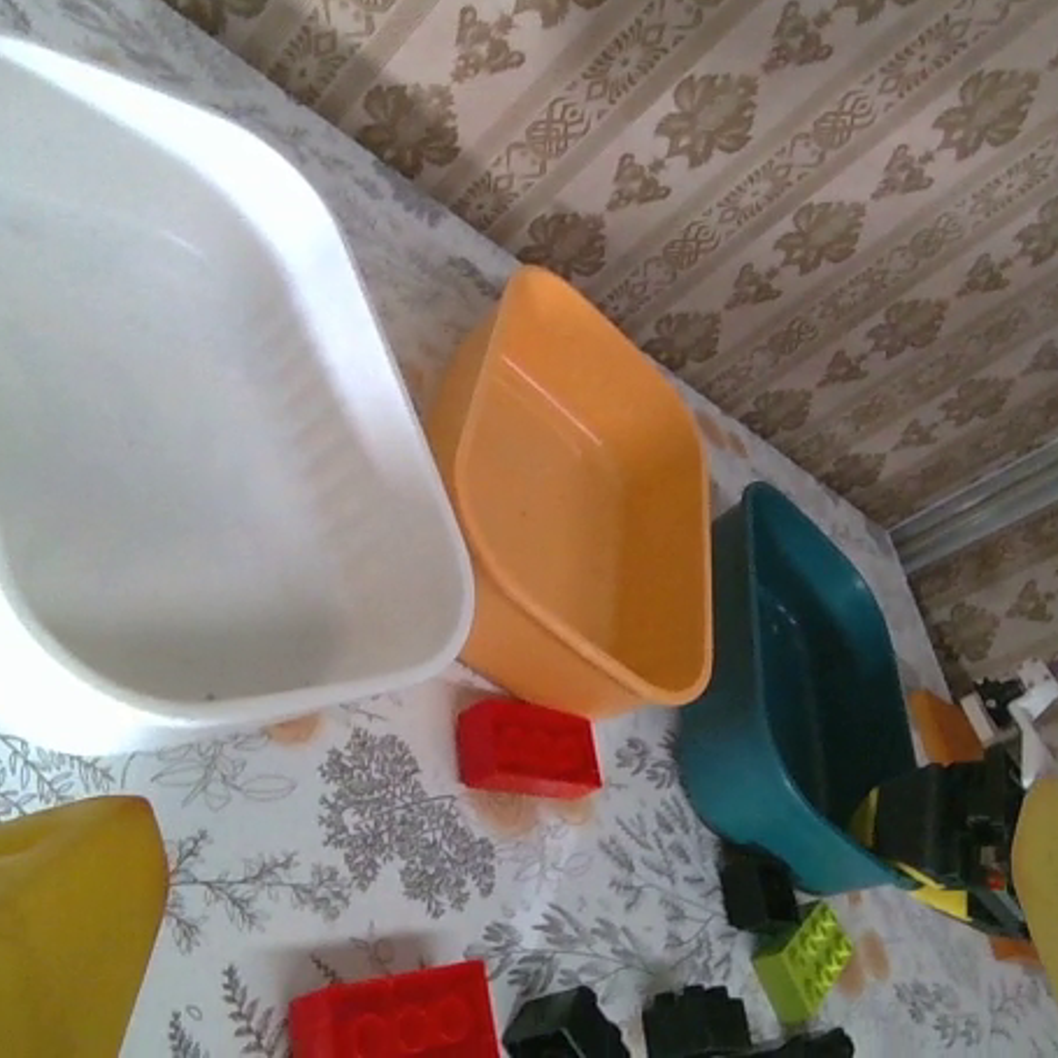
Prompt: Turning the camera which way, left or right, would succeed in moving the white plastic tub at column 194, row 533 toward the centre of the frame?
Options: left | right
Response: left

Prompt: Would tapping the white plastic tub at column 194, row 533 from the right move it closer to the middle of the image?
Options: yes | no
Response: no

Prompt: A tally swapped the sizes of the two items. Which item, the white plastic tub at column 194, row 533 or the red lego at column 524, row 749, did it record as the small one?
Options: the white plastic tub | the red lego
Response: the white plastic tub

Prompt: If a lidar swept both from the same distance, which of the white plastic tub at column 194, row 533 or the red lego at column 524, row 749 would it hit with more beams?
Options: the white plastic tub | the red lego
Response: the white plastic tub

